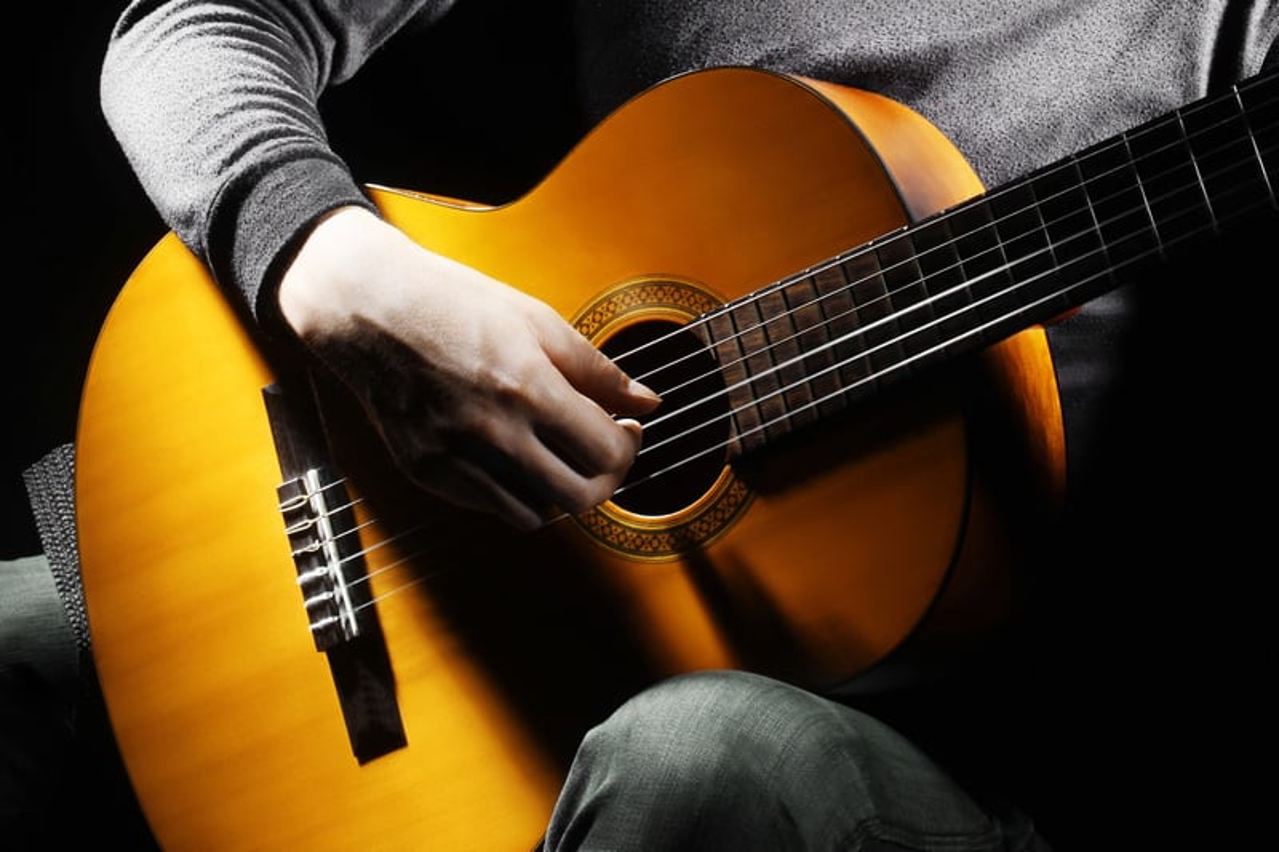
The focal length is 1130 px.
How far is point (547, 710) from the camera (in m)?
0.499
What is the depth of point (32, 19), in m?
0.643
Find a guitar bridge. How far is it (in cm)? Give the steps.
Pixel: (333, 569)
Edge pixels: (282, 381), (381, 755)
Apparent size = √((381 − 282)² + (755 − 381)²) = 387 px
Real size ≈ 17.6 cm
Distance from the camera = focal length × real size / apparent size = 1130 × 17.6 / 387 = 51.4 cm
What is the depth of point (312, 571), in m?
0.516
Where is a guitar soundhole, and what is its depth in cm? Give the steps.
Pixel: (675, 419)
Edge pixels: (667, 322), (678, 510)
Apparent size = √((678 − 667)² + (510 − 322)²) = 188 px
Real size ≈ 8.6 cm
Distance from the camera = focal length × real size / apparent size = 1130 × 8.6 / 188 = 51.7 cm
